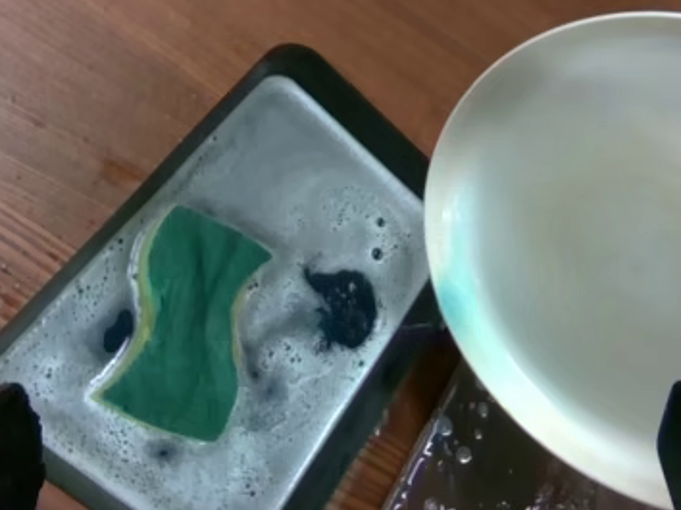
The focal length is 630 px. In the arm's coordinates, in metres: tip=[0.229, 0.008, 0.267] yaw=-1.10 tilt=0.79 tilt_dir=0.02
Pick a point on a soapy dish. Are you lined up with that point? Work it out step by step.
Soapy dish: pixel (639, 233)
Going straight down, the gripper lands at: (145, 366)
Offset right in the picture ≈ 0.144 m
Offset up in the picture ≈ 0.052 m
Picture right, in the arm's axes = (cos(yaw), sin(yaw)) = (cos(-1.10), sin(-1.10)) = (0.454, -0.891)
Picture up, in the arm's axes = (-sin(yaw), cos(yaw)) = (0.891, 0.454)
Move = offset right * picture right + offset up * picture up = 0.144 * (0.454, -0.891) + 0.052 * (0.891, 0.454) = (0.112, -0.105) m
Target = tip + move = (0.229, 0.008) + (0.112, -0.105) = (0.341, -0.097) m
Length of the move = sqrt(0.112^2 + (-0.105)^2) = 0.154 m
Lined up (within 0.02 m)? 0.154 >= 0.02, so no
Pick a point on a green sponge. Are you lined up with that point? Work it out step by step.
Green sponge: pixel (187, 320)
Going straight down, the gripper lands at: (145, 366)
Offset right in the picture ≈ 0.021 m
Offset up in the picture ≈ 0.026 m
Picture right, in the arm's axes = (cos(yaw), sin(yaw)) = (cos(-1.10), sin(-1.10)) = (0.454, -0.891)
Picture up, in the arm's axes = (-sin(yaw), cos(yaw)) = (0.891, 0.454)
Move = offset right * picture right + offset up * picture up = 0.021 * (0.454, -0.891) + 0.026 * (0.891, 0.454) = (0.033, -0.007) m
Target = tip + move = (0.229, 0.008) + (0.033, -0.007) = (0.262, 0.001) m
Length of the move = sqrt(0.033^2 + (-0.007)^2) = 0.034 m
Lined up (within 0.02 m)? 0.034 >= 0.02, so no
